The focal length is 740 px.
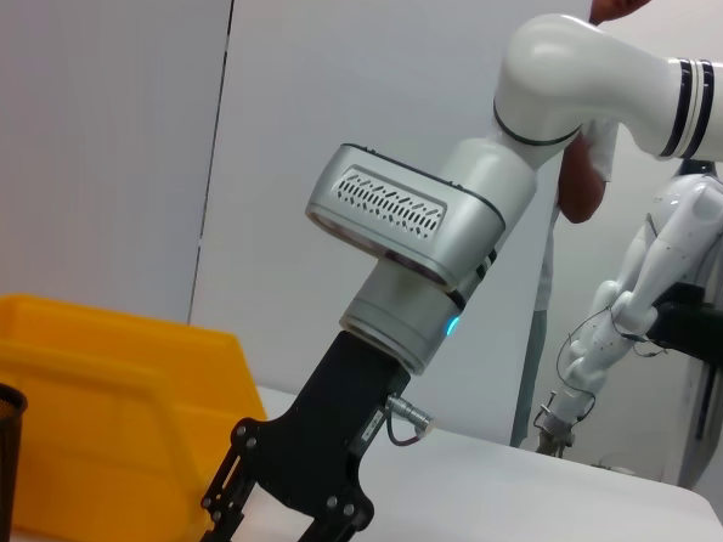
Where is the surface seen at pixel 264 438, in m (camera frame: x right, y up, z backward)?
(-0.053, -0.091, -0.400)

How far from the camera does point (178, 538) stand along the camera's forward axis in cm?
44.6

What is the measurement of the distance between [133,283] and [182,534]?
386 mm

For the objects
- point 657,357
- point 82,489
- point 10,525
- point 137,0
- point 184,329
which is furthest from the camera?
point 657,357

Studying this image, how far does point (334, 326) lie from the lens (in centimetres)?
86.9

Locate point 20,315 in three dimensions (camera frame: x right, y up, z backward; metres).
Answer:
(-0.266, -0.035, -0.578)

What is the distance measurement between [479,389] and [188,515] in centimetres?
46.3

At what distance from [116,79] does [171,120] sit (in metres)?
0.110

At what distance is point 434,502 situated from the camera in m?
0.621

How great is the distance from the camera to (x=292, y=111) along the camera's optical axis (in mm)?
863

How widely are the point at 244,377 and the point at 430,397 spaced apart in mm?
342

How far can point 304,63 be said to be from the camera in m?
0.856

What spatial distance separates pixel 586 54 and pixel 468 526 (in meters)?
0.367

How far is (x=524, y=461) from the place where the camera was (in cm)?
76.7

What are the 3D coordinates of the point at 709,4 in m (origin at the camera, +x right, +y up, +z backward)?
(1.007, 0.775, -2.183)

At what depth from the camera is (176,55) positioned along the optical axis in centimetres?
77.9

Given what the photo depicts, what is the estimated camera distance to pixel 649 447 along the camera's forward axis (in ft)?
8.064

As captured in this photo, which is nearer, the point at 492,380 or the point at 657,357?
the point at 492,380

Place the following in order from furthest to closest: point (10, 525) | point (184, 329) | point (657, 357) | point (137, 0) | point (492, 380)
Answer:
point (657, 357), point (492, 380), point (137, 0), point (184, 329), point (10, 525)

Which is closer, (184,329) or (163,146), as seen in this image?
(184,329)

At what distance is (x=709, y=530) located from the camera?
2.170 ft

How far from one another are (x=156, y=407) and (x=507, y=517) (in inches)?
12.89

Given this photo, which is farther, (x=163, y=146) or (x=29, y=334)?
(x=163, y=146)
